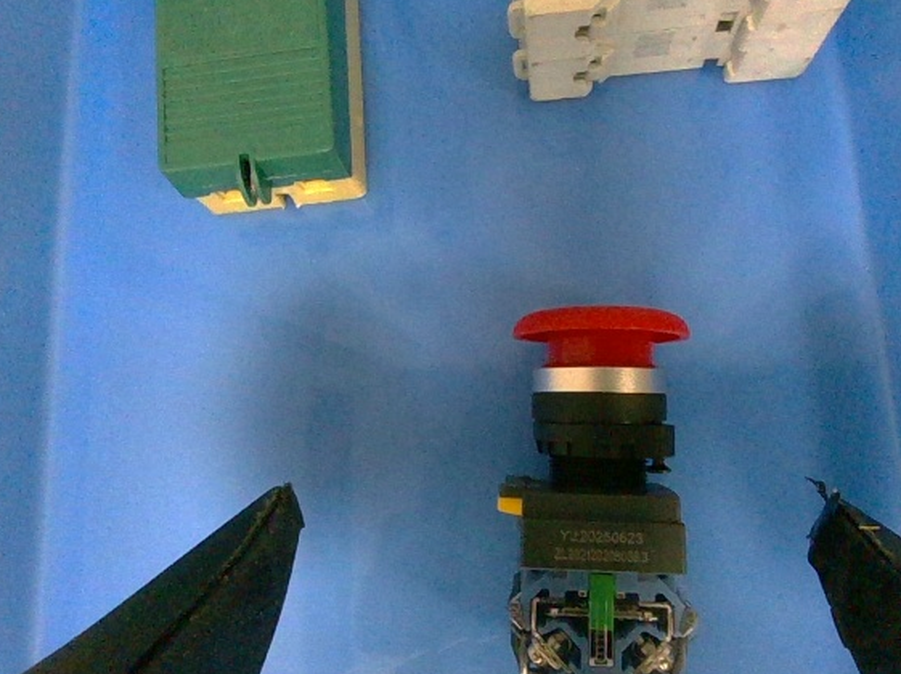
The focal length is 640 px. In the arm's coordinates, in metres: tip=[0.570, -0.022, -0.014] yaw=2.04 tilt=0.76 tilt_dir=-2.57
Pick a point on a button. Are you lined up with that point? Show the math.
Button: at (595, 523)
Where the gripper would land if lowered straight down: (545, 496)
Offset right in the picture ≈ 0.010 m
Offset up in the picture ≈ -0.005 m
Picture right, in the arm's axes = (cos(yaw), sin(yaw)) = (cos(2.04), sin(2.04)) = (-0.452, 0.892)
Picture up, in the arm's axes = (-sin(yaw), cos(yaw)) = (-0.892, -0.452)
Move = offset right × picture right + offset up × picture up = 0.010 × (-0.452, 0.892) + (-0.005) × (-0.892, -0.452) = (0.000, 0.011) m
Target = tip + move = (0.570, -0.022) + (0.000, 0.011) = (0.570, -0.011) m
Length of the move = √(0.000² + 0.011²) = 0.011 m
Lined up (within 0.02 m)? 0.011 < 0.02, so yes
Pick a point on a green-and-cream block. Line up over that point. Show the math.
Green-and-cream block: at (259, 82)
Where the gripper would land if lowered straight down: (545, 496)
Offset right in the picture ≈ -0.068 m
Offset up in the picture ≈ 0.095 m
Picture right, in the arm's axes = (cos(yaw), sin(yaw)) = (cos(2.04), sin(2.04)) = (-0.452, 0.892)
Picture up, in the arm's axes = (-sin(yaw), cos(yaw)) = (-0.892, -0.452)
Move = offset right × picture right + offset up × picture up = -0.068 × (-0.452, 0.892) + 0.095 × (-0.892, -0.452) = (-0.054, -0.104) m
Target = tip + move = (0.570, -0.022) + (-0.054, -0.104) = (0.516, -0.126) m
Length of the move = √((-0.054)² + (-0.104)²) = 0.117 m
Already lined up (within 0.02 m)? 0.117 ≥ 0.02, so no
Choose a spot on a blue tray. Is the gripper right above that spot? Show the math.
Blue tray: at (108, 366)
Where the gripper would land if lowered straight down: (545, 496)
Offset right in the picture ≈ -0.119 m
Offset up in the picture ≈ 0.033 m
Picture right, in the arm's axes = (cos(yaw), sin(yaw)) = (cos(2.04), sin(2.04)) = (-0.452, 0.892)
Picture up, in the arm's axes = (-sin(yaw), cos(yaw)) = (-0.892, -0.452)
Move = offset right × picture right + offset up × picture up = -0.119 × (-0.452, 0.892) + 0.033 × (-0.892, -0.452) = (0.024, -0.121) m
Target = tip + move = (0.570, -0.022) + (0.024, -0.121) = (0.594, -0.143) m
Length of the move = √(0.024² + (-0.121)²) = 0.123 m
Lined up (within 0.02 m)? 0.123 ≥ 0.02, so no
